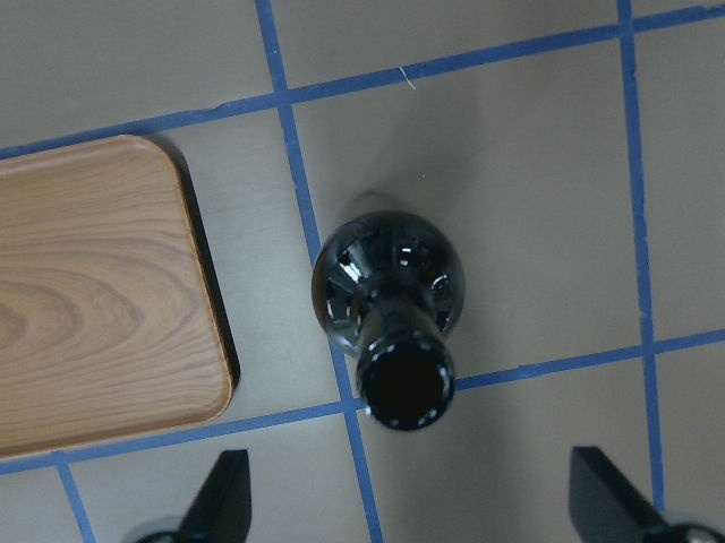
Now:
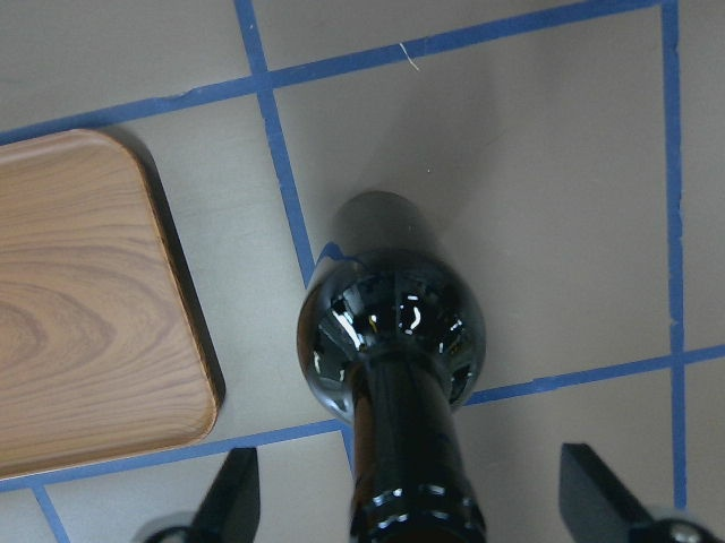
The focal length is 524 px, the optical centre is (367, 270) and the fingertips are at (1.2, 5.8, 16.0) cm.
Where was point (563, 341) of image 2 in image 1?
[544, 330]
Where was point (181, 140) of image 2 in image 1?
[211, 147]
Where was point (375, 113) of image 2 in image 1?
[378, 127]
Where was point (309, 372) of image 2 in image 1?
[325, 320]
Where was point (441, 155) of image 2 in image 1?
[434, 163]
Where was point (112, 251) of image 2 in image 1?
[146, 243]
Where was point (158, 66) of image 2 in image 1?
[194, 82]
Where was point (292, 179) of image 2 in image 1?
[306, 182]
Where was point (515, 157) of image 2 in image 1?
[499, 165]
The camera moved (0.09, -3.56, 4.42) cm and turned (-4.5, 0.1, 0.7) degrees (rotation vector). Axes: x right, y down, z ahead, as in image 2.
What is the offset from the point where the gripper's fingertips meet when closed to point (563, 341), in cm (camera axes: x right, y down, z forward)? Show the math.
In image 1: (544, 330)
Lens distortion: small
With the camera's turn undone = (544, 330) rotated by (4.5, -0.1, -0.7) degrees = (542, 286)
Parallax in y = 286 - 341 = -55 px
Pixels from centre = 286 - 270 = 16 px
Depth = (focal length * move down - pixels from centre * move ahead) / parallax = (524 * (-3.56) - 16 * 4.42) / (-55) = (-1865.44 - 70.72) / (-55) = -1936.16 / (-55) = 35.2 cm
Right of the camera = (x - centre x) * depth / focal length = (563 - 367) * 35.2 / 524 = 13.2 cm
Down from the camera = (y - centre y) * depth / focal length = (341 - 270) * 35.2 / 524 = 4.8 cm
Offset = (right, down, depth) - fingertips = (13.2, 4.8, 35.2) - (1.2, 5.8, 16.0) = (12.0, -1.0, 19.2) cm
If I closed now, would that point be between the fingertips? no
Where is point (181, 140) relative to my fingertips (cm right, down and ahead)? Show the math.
In image 1: (211, 147)
Lens distortion: small
With the camera's turn undone = (211, 147) rotated by (4.5, -0.1, -0.7) degrees = (205, 105)
Parallax in y = 105 - 140 = -35 px
Pixels from centre = 105 - 270 = -165 px
Depth = (focal length * move down - pixels from centre * move ahead) / parallax = (524 * (-3.56) - (-165) * 4.42) / (-35) = (-1865.44 - (-729.3)) / (-35) = -1136.14 / (-35) = 32.5 cm
Right of the camera = (x - centre x) * depth / focal length = (181 - 367) * 32.5 / 524 = -11.5 cm
Down from the camera = (y - centre y) * depth / focal length = (140 - 270) * 32.5 / 524 = -8.1 cm
Offset = (right, down, depth) - fingertips = (-11.5, -8.1, 32.5) - (1.2, 5.8, 16.0) = (-12.7, -13.9, 16.5) cm
If I closed now, would that point be between the fingertips? no
